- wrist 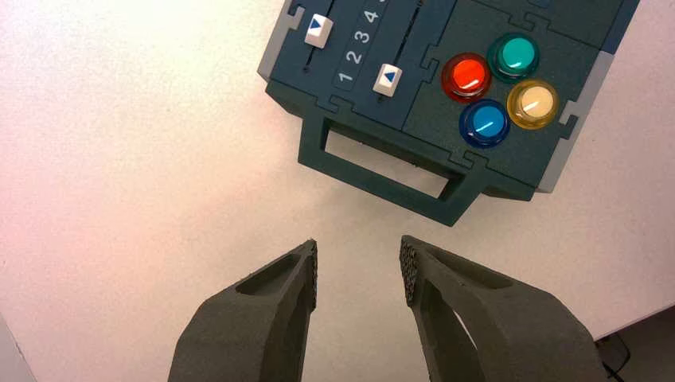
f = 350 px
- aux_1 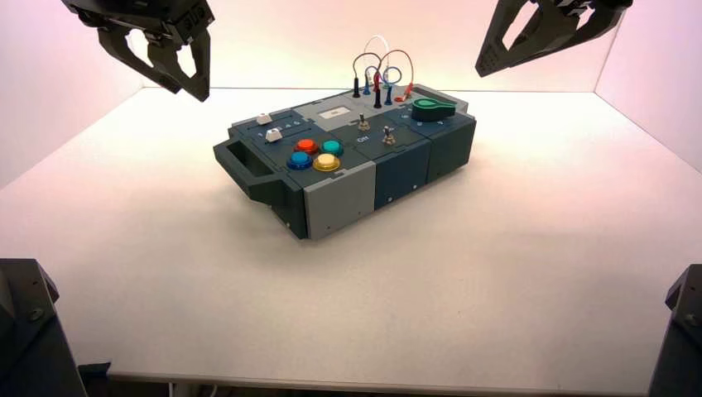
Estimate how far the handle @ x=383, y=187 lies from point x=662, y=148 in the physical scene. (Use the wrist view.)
272 millimetres
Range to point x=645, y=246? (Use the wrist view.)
314 millimetres
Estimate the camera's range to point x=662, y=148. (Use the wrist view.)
309 millimetres
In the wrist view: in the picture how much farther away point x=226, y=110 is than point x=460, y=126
104 millimetres
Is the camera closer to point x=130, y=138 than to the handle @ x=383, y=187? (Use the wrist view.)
No
